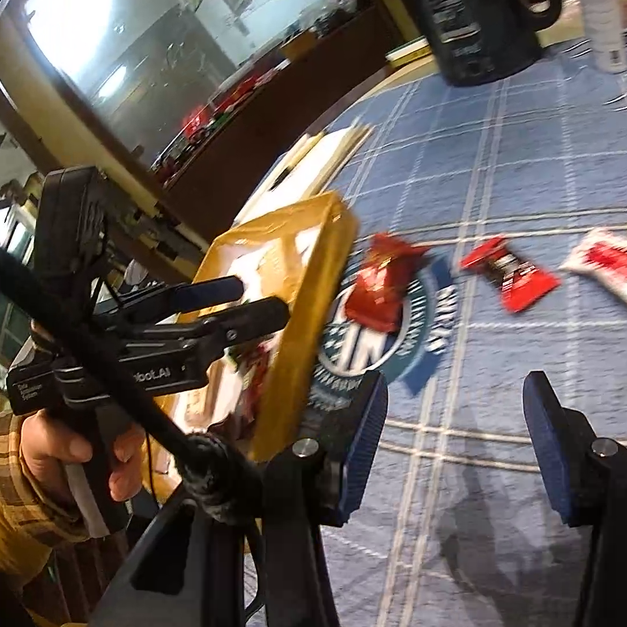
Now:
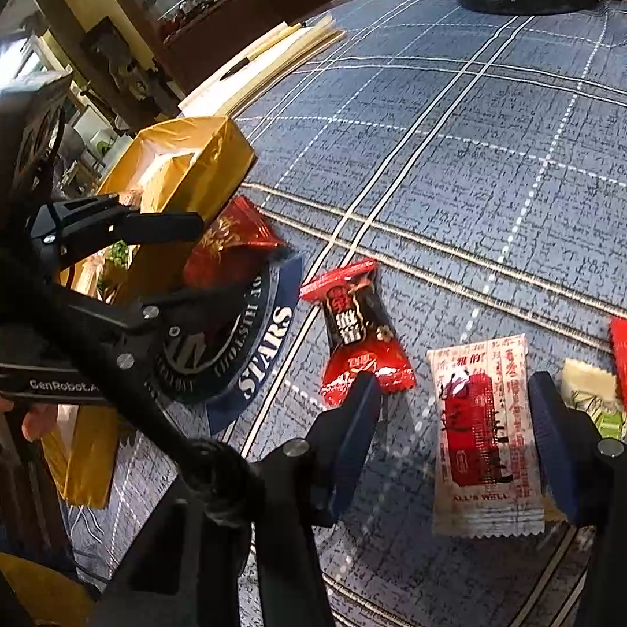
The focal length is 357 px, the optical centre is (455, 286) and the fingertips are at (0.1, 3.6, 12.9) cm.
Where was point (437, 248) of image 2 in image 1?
[535, 218]
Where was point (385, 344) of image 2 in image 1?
[534, 268]
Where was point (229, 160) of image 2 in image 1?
[346, 221]
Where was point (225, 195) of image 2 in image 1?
[348, 249]
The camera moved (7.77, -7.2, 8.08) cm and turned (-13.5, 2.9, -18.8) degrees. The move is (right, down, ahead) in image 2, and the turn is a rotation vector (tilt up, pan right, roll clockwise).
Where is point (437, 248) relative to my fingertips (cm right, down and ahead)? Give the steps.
Match in image 1: (535, 218)
Lens distortion: small
Without the rotation = (535, 218) rotated by (13.5, -2.9, 18.8) degrees = (554, 157)
Parallax in x = 554 - 437 = 117 px
Pixels from centre = 554 - 455 = 99 px
Depth = (focal length * move right - pixels from centre * move ahead) / parallax = (357 * 7.77 - 99 * 8.08) / 117 = (2773.89 - 799.92) / 117 = 1973.97 / 117 = 16.9 cm
Right of the camera = (x - centre x) * depth / focal length = (437 - 455) * 16.9 / 357 = -0.9 cm
Down from the camera = (y - centre y) * depth / focal length = (248 - 286) * 16.9 / 357 = -1.8 cm
Offset = (right, down, depth) - fingertips = (-0.9, -1.8, 16.9) - (0.1, 3.6, 12.9) = (-1.0, -5.4, 4.0) cm
Between the fingers? no
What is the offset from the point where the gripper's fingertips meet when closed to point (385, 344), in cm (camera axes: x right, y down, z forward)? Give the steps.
Match in image 1: (534, 268)
Lens distortion: small
Without the rotation = (534, 268) rotated by (13.5, -2.9, 18.8) degrees = (533, 208)
Parallax in x = 533 - 385 = 148 px
Pixels from centre = 533 - 455 = 78 px
Depth = (focal length * move right - pixels from centre * move ahead) / parallax = (357 * 7.77 - 78 * 8.08) / 148 = (2773.89 - 630.24) / 148 = 2143.65 / 148 = 14.5 cm
Right of the camera = (x - centre x) * depth / focal length = (385 - 455) * 14.5 / 357 = -2.8 cm
Down from the camera = (y - centre y) * depth / focal length = (344 - 286) * 14.5 / 357 = 2.4 cm
Offset = (right, down, depth) - fingertips = (-2.8, 2.4, 14.5) - (0.1, 3.6, 12.9) = (-2.9, -1.2, 1.6) cm
Between the fingers? no
